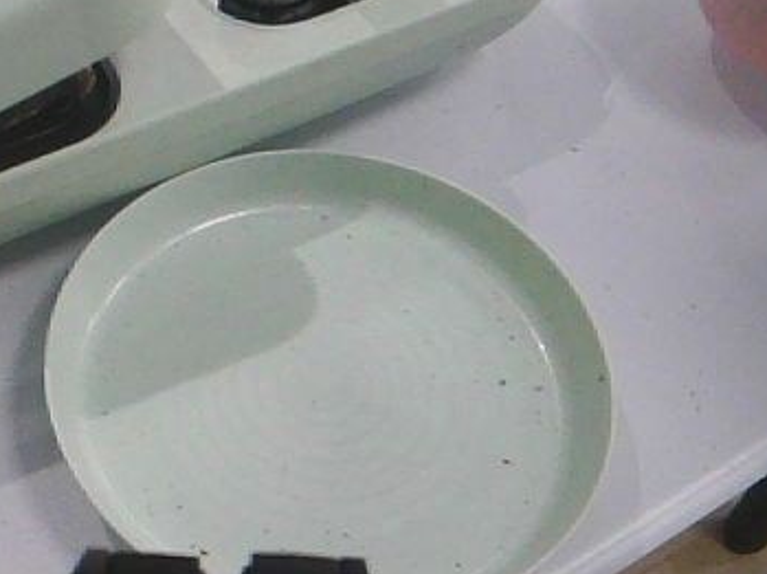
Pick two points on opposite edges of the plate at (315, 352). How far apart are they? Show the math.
Actual size ≈ 18.3 cm
Edge pixels: (46, 350), (611, 416)
Size in the image = √((611 − 46)² + (416 − 350)²) = 569 px
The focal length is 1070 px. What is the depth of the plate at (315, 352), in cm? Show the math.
Distance from the camera = focal length × actual size ÷ size in the image = 1070 × 18.3 ÷ 569 = 34.4 cm
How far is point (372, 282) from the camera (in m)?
0.388
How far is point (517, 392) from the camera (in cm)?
36.6
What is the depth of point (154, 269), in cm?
38.3
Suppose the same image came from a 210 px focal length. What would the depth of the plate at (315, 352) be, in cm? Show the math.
Distance from the camera = focal length × actual size ÷ size in the image = 210 × 18.3 ÷ 569 = 6.8 cm
